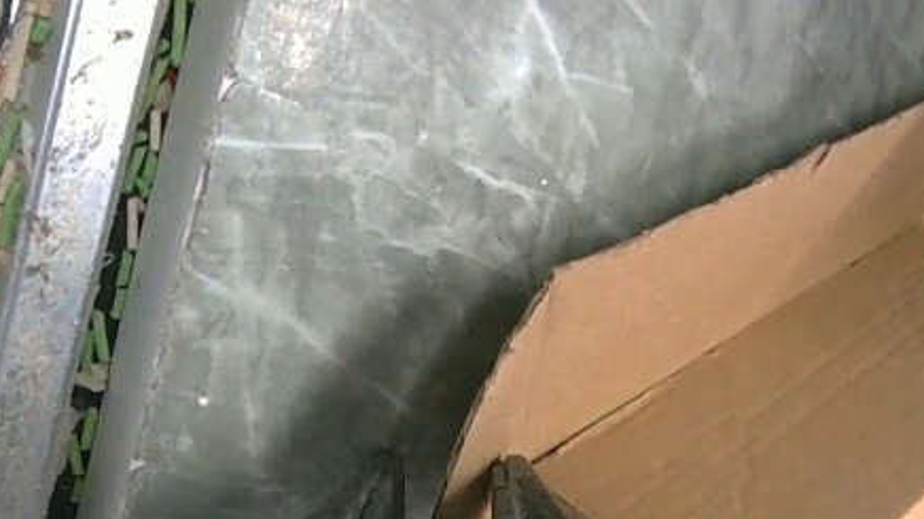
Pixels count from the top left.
Query: Which way should I jog the tool to line it up with the cardboard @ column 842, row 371, left or right?
Result: Right
Query: If we only count the gripper's forward direction, how far is the cardboard from the fingertips? Report lengths in centimetres.
Result: Around 3.4 cm
